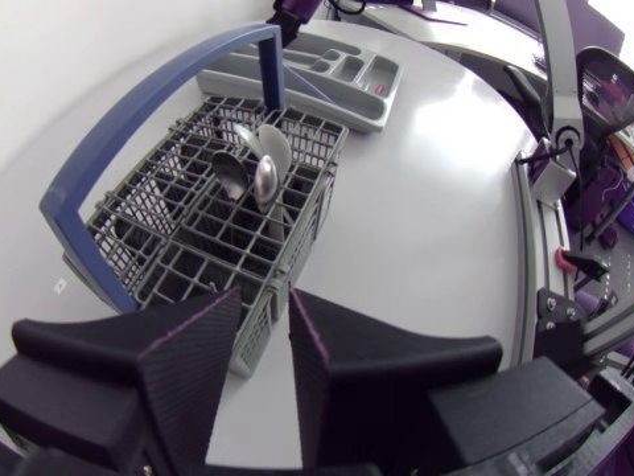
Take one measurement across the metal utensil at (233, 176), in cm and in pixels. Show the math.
Physical size ≈ 3.3 cm
Opposite edges: (218, 152), (243, 193)
Size in pixels = √((243 - 218)² + (193 - 152)²) = 48 px
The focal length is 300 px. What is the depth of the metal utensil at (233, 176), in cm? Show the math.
Depth = focal length × physical size / size in pixels = 300 × 3.3 / 48 = 20.6 cm
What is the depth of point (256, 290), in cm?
17.4
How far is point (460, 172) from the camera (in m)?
0.398
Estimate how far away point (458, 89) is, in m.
0.575
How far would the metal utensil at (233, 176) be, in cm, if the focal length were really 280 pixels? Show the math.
Depth = focal length × physical size / size in pixels = 280 × 3.3 / 48 = 19.2 cm
